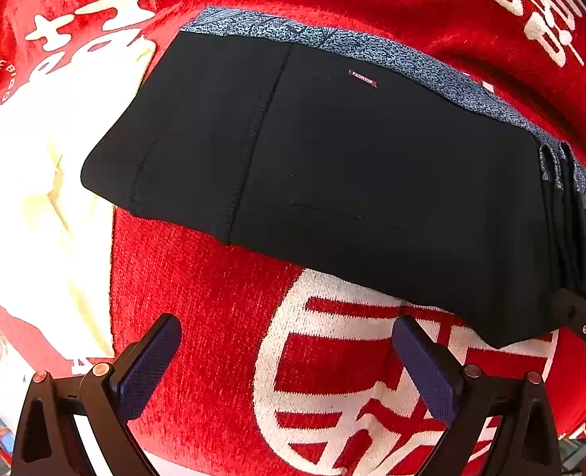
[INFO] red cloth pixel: (x=209, y=291)
